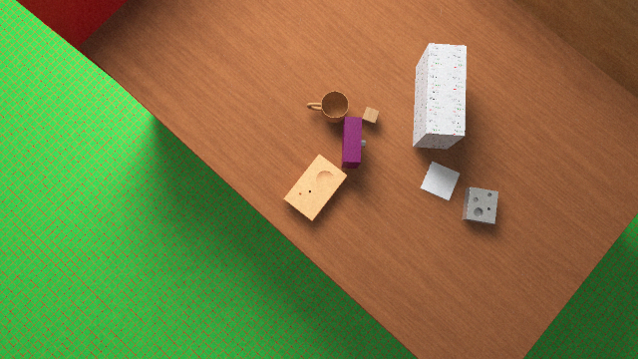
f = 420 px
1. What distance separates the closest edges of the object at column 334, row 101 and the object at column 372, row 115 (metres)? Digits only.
0.045
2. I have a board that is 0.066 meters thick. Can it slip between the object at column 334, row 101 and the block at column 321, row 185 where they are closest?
yes
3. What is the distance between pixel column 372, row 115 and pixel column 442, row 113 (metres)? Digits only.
0.193
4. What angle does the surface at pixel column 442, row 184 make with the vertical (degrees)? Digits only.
90
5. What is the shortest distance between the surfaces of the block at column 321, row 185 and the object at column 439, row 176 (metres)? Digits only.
0.203
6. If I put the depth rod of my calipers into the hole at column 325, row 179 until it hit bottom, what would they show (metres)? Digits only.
0.007
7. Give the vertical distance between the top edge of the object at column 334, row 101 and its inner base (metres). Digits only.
0.058
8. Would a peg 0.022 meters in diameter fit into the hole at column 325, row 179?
yes
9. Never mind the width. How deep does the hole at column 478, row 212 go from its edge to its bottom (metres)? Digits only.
0.017
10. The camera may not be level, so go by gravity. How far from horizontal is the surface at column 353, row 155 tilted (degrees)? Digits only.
0
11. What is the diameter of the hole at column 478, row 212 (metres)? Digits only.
0.025
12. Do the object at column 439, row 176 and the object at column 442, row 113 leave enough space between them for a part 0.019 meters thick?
yes
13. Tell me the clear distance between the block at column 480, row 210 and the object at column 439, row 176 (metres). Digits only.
0.031
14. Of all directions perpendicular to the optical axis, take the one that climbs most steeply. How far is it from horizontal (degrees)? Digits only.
9
